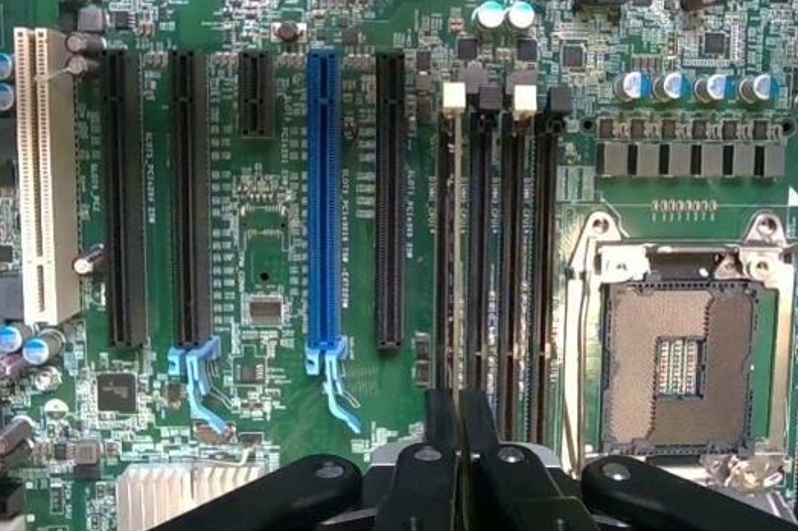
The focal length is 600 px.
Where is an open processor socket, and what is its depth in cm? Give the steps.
Location: (683, 365)
Edges: (562, 346), (790, 353)
Apparent span = √((790 - 562)² + (353 - 346)²) = 228 px
Real span ≈ 8.0 cm
Distance from the camera = focal length × real span / apparent span = 600 × 8.0 / 228 = 21.1 cm
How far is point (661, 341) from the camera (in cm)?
19.8
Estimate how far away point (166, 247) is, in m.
0.190
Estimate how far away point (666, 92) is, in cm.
18.7
